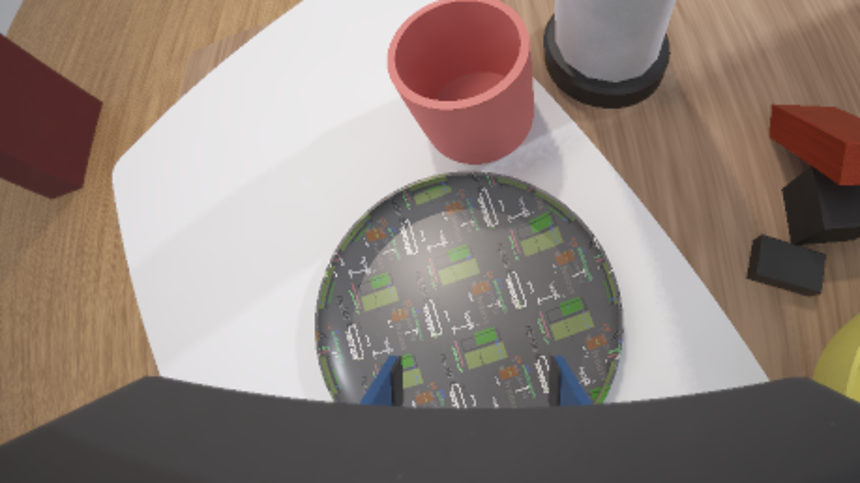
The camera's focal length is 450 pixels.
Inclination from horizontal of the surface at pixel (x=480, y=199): 33°
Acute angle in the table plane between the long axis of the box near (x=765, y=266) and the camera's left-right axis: 20°
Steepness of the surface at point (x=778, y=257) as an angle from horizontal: 0°
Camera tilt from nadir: 20°
